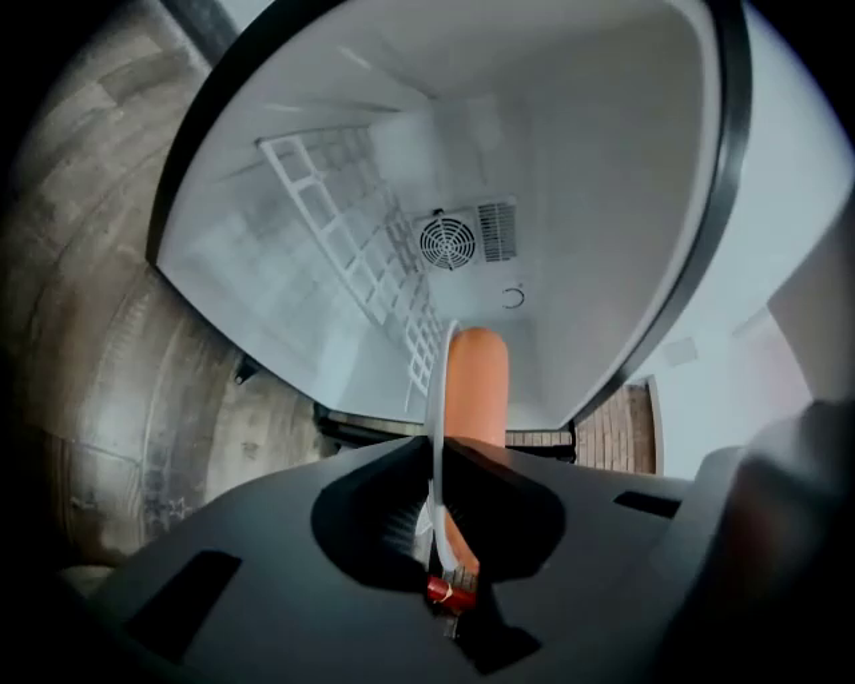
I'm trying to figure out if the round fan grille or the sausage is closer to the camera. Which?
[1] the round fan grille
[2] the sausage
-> 2
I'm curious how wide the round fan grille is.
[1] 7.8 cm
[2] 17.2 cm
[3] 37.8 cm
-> 1
